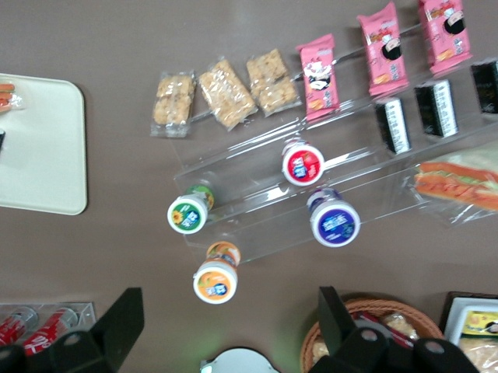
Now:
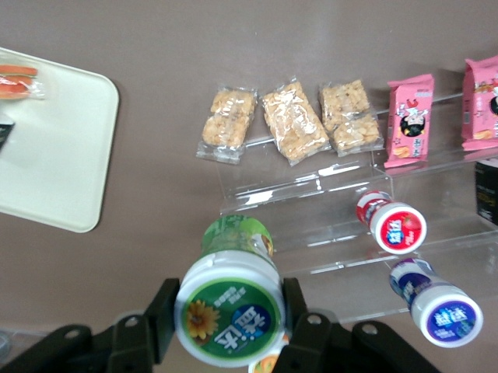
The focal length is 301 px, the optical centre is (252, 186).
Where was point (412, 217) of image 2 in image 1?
[310, 154]
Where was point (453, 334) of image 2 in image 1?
[337, 236]
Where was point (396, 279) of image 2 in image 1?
[309, 206]
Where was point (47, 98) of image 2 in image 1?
[26, 107]
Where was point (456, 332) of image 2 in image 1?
[340, 234]
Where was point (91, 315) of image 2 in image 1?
[96, 284]
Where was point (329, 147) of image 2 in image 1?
[256, 110]
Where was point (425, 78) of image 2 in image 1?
[325, 38]
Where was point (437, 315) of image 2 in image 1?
[324, 222]
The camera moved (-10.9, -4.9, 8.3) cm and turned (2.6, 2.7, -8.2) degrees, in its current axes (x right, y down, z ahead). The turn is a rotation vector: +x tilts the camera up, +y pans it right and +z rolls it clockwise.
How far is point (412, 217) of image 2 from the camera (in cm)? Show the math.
Same point in image 1: (310, 154)
Lens distortion: small
Without the rotation = (310, 154) rotated by (-2.6, -2.7, 8.2) degrees = (298, 175)
Disparity in x = 298 - 412 = -114 px
Pixels from centre = 298 - 252 = 46 px
Depth = (focal length * move right - pixels from centre * move ahead) / disparity = (301 * (-10.9) - 46 * 8.3) / (-114) = (-3280.9 - 381.8) / (-114) = -3662.7 / (-114) = 32.1 cm
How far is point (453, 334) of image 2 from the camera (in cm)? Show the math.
Same point in image 1: (337, 236)
Lens distortion: small
Without the rotation = (337, 236) rotated by (-2.6, -2.7, 8.2) degrees = (314, 260)
Disparity in x = 314 - 453 = -139 px
Pixels from centre = 314 - 252 = 62 px
Depth = (focal length * move right - pixels from centre * move ahead) / disparity = (301 * (-10.9) - 62 * 8.3) / (-139) = (-3280.9 - 514.6) / (-139) = -3795.5 / (-139) = 27.3 cm
